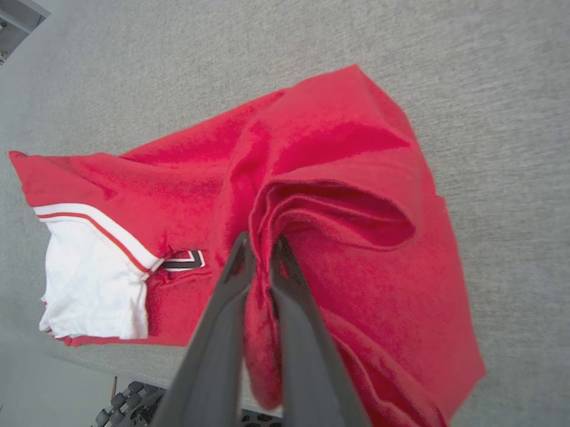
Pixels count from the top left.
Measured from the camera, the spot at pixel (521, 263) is 13.2 cm away.
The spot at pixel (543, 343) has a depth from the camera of 12.8 cm.
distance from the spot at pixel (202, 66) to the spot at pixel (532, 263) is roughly 22.3 cm
